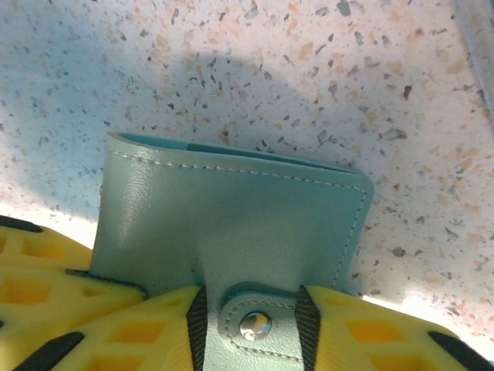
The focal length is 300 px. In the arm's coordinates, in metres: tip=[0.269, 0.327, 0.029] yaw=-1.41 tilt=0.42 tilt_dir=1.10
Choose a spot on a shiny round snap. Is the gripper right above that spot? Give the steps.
Shiny round snap: pixel (256, 324)
Where the gripper would land: (252, 301)
Error right in the picture ≈ 0.002 m
Error up in the picture ≈ -0.005 m
Picture right, in the arm's axes = (cos(yaw), sin(yaw)) = (cos(-1.41), sin(-1.41)) = (0.160, -0.987)
Picture up, in the arm's axes = (-sin(yaw), cos(yaw)) = (0.987, 0.160)
Move = error right × picture right + error up × picture up = 0.002 × (0.160, -0.987) + (-0.005) × (0.987, 0.160) = (-0.005, -0.003) m
Target = tip + move = (0.269, 0.327) + (-0.005, -0.003) = (0.264, 0.324) m
Distance to move = √((-0.005)² + (-0.003)²) = 0.006 m
Lined up (within 0.02 m)? 0.006 < 0.02, so yes
